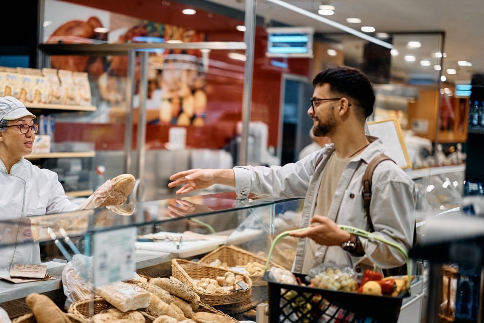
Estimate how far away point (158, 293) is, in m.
2.92
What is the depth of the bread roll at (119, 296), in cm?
266.6
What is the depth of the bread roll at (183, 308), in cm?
296.9
